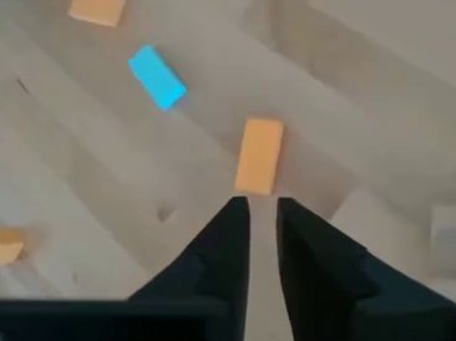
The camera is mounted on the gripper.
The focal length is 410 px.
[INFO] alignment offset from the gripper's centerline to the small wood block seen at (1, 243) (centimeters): left: 26; down: 20
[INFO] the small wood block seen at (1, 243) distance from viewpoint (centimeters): 44
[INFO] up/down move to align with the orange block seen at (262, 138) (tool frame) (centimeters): down: 6
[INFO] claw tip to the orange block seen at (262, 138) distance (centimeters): 23
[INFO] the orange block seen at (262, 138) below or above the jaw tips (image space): above
